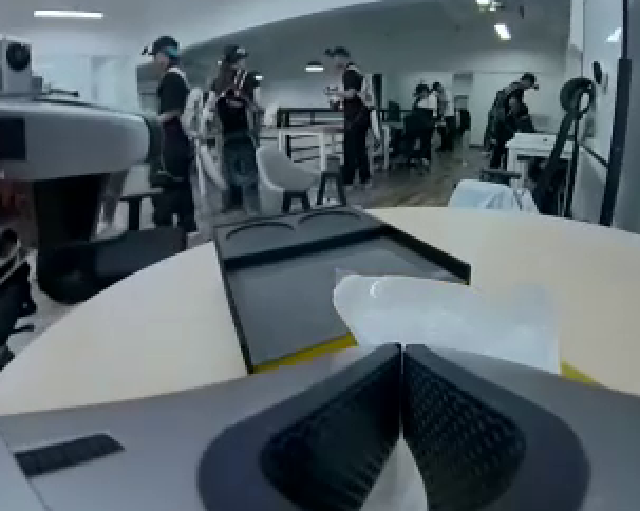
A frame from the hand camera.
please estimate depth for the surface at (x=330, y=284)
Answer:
The surface at (x=330, y=284) sits about 31.9cm away.
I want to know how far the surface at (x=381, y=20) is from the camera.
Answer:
The depth is 363.7cm.
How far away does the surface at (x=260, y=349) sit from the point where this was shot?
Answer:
It's 24.6cm away.
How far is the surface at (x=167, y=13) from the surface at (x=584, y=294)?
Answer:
Roughly 619.5cm.
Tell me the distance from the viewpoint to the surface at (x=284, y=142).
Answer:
It's 389.7cm away.
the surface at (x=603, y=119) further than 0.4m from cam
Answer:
yes
